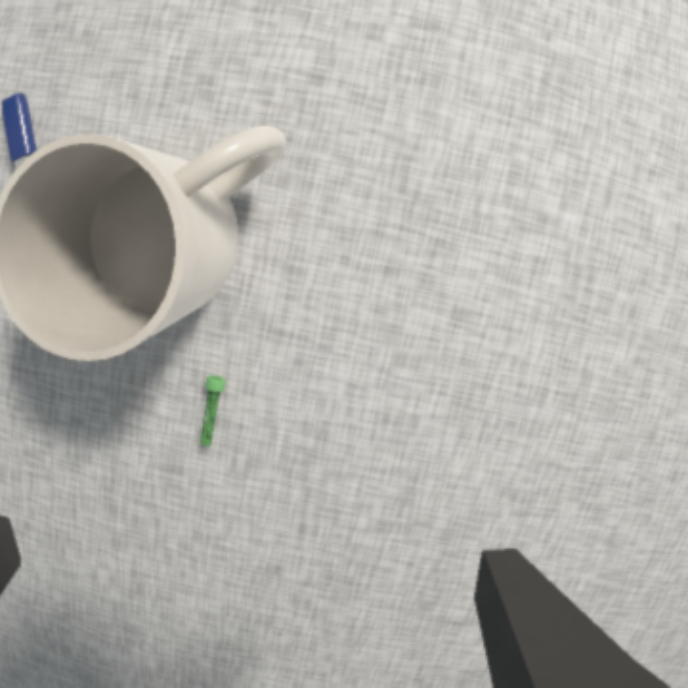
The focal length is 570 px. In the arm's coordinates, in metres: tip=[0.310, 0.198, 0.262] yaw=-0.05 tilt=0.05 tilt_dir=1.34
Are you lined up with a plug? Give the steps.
Plug: at (18, 129)
Spot straight below the gripper: (304, 352)
Offset right in the image ≈ -0.140 m
Offset up in the image ≈ 0.109 m
Image right, in the arm's axes = (cos(yaw), sin(yaw)) = (cos(-0.05), sin(-0.05)) = (0.999, -0.050)
Image up, in the arm's axes = (-sin(yaw), cos(yaw)) = (0.050, 0.999)
Move = offset right × image right + offset up × image up = -0.140 × (0.999, -0.050) + 0.109 × (0.050, 0.999) = (-0.134, 0.116) m
New position = tip + move = (0.310, 0.198) + (-0.134, 0.116) = (0.176, 0.314) m
Length of the move = √((-0.134)² + 0.116²) = 0.177 m
Lined up (within 0.02 m)? 0.177 ≥ 0.02, so no
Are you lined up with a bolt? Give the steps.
Bolt: at (211, 408)
Spot straight below the gripper: (304, 352)
Offset right in the image ≈ -0.044 m
Offset up in the image ≈ -0.025 m
Image right, in the arm's axes = (cos(yaw), sin(yaw)) = (cos(-0.05), sin(-0.05)) = (0.999, -0.050)
Image up, in the arm's axes = (-sin(yaw), cos(yaw)) = (0.050, 0.999)
Move = offset right × image right + offset up × image up = -0.044 × (0.999, -0.050) + (-0.025) × (0.050, 0.999) = (-0.045, -0.023) m
New position = tip + move = (0.310, 0.198) + (-0.045, -0.023) = (0.265, 0.175) m
Length of the move = √((-0.045)² + (-0.023)²) = 0.051 m
Lined up (within 0.02 m)? 0.051 ≥ 0.02, so no
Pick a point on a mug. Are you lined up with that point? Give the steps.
Mug: at (117, 237)
Spot straight below the gripper: (304, 352)
Offset right in the image ≈ -0.088 m
Offset up in the image ≈ 0.054 m
Image right, in the arm's axes = (cos(yaw), sin(yaw)) = (cos(-0.05), sin(-0.05)) = (0.999, -0.050)
Image up, in the arm's axes = (-sin(yaw), cos(yaw)) = (0.050, 0.999)
Move = offset right × image right + offset up × image up = -0.088 × (0.999, -0.050) + 0.054 × (0.050, 0.999) = (-0.085, 0.058) m
New position = tip + move = (0.310, 0.198) + (-0.085, 0.058) = (0.225, 0.256) m
Length of the move = √((-0.085)² + 0.058²) = 0.103 m
Lined up (within 0.02 m)? 0.103 ≥ 0.02, so no
